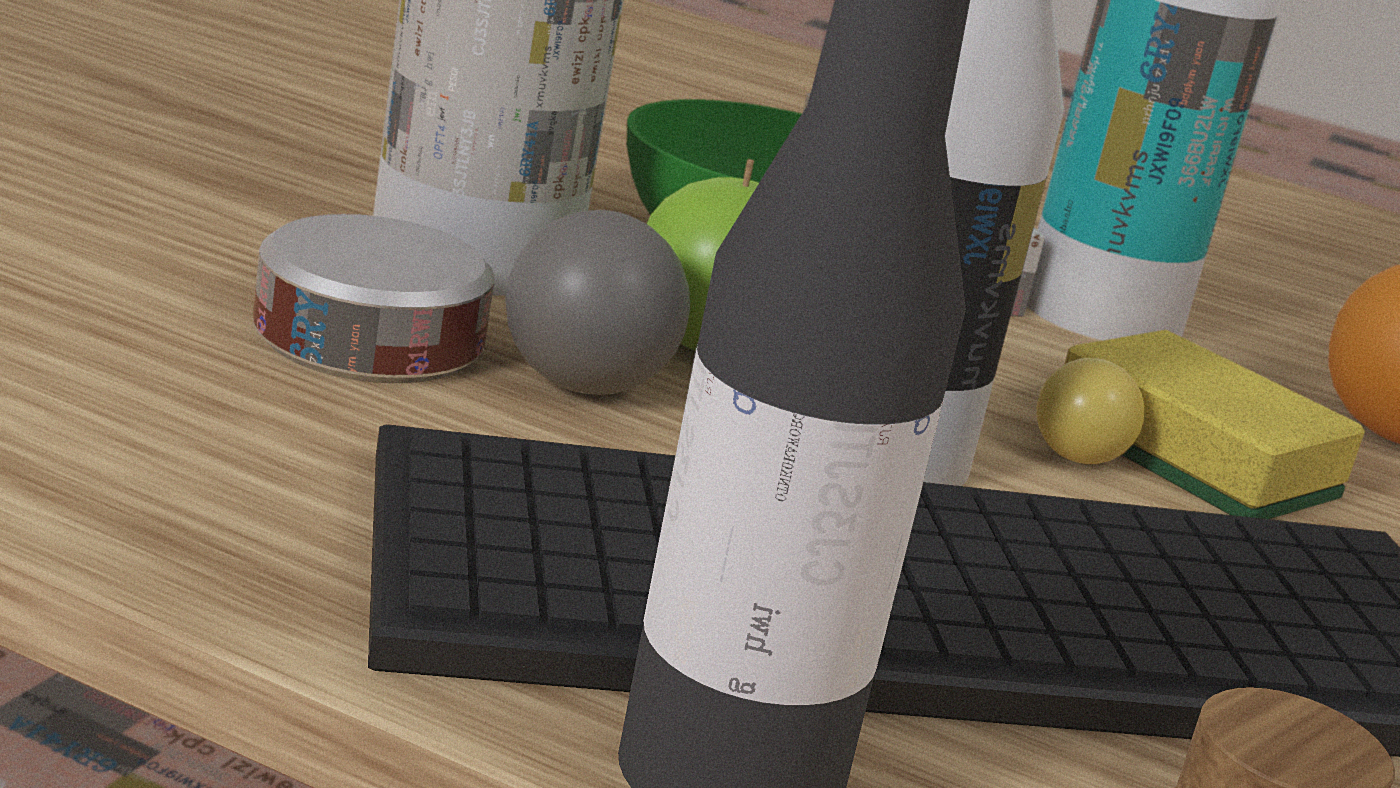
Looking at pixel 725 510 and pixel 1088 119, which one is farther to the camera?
pixel 1088 119

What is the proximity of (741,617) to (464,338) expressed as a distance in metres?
0.271

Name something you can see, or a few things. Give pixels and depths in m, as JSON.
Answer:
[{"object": "can", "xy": [372, 298], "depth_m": 0.687}, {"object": "ball", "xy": [1090, 411], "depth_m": 0.728}]

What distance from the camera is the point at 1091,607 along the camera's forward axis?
612 mm

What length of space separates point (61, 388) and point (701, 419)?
0.926 ft

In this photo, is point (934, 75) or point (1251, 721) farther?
point (1251, 721)

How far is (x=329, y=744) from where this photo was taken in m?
0.521

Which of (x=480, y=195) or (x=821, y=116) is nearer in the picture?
(x=821, y=116)

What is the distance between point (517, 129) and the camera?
77.4 centimetres

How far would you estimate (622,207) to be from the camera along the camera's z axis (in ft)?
3.071

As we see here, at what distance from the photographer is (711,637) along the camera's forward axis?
18.67 inches

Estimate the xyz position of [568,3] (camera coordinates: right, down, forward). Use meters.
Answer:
(-0.050, -0.149, 0.760)

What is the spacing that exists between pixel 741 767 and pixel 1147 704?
14.5 centimetres

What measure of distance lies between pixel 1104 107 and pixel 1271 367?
0.143 m

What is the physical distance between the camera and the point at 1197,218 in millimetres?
870

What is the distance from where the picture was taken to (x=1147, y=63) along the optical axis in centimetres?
84.2

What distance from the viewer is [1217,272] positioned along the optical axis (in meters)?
1.015

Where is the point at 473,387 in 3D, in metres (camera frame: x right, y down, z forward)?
(-0.081, -0.002, 0.715)
